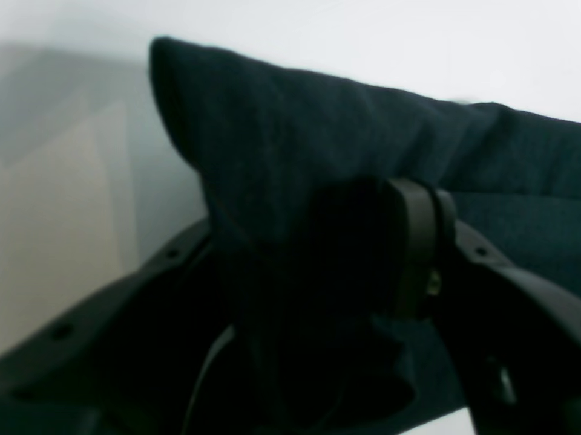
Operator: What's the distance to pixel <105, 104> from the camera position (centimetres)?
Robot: Approximately 11.9 centimetres.
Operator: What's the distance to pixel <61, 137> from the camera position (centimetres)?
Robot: Approximately 11.6 centimetres.
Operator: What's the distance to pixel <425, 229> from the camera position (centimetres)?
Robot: Approximately 8.5 centimetres.
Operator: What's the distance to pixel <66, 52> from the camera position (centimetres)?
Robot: Approximately 11.5 centimetres.
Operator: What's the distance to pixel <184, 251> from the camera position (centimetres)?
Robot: Approximately 9.0 centimetres.
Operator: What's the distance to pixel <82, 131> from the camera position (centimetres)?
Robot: Approximately 11.7 centimetres.
